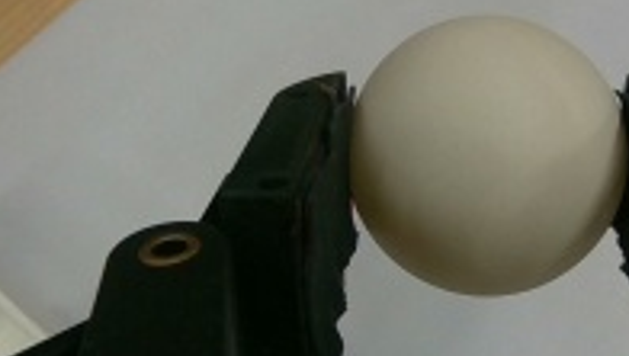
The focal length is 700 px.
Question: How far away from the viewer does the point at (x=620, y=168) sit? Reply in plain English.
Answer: I'd say 9.1 centimeters.

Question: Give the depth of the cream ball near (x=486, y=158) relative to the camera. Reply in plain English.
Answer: Estimated at 8.8 centimeters.

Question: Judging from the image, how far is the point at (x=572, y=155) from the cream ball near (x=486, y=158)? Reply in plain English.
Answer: I'd say 1.2 centimeters.

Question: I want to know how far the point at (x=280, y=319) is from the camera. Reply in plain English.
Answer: Depth: 8.1 centimeters.

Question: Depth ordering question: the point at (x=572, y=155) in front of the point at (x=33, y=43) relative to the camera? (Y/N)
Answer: Y

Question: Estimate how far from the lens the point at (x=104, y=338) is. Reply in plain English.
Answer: It's 6.5 centimeters away.

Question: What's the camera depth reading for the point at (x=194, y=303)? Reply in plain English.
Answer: Maybe 6.8 centimeters.

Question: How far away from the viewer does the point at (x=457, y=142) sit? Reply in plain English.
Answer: I'd say 8.9 centimeters.

